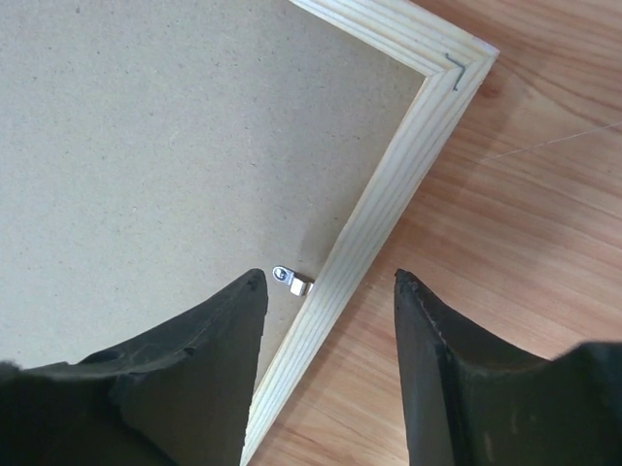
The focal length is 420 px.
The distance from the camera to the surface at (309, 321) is 176 millimetres.
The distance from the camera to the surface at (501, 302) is 157 millimetres.
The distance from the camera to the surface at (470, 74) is 110 millimetres.
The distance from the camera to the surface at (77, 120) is 183 millimetres.
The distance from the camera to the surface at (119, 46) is 160 millimetres.
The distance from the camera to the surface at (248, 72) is 148 millimetres.
